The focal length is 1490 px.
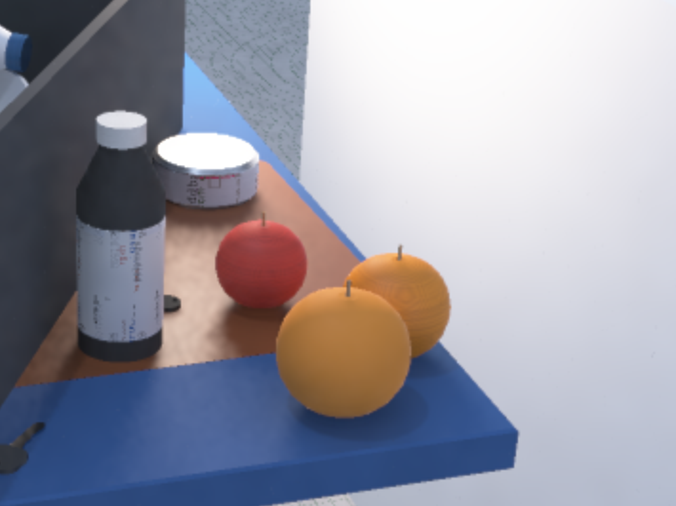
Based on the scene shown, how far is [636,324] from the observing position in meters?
1.25

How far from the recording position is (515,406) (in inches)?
58.36

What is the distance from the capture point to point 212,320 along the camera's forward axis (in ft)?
3.28

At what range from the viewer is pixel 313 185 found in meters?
1.98

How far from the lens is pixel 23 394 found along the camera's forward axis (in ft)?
2.94

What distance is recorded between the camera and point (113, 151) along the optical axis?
89.4 centimetres

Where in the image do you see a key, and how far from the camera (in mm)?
(10, 453), 831 mm

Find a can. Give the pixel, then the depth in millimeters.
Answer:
(206, 170), 1152 millimeters

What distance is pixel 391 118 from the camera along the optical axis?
1714mm

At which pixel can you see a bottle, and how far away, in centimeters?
(120,246), 90.4 centimeters
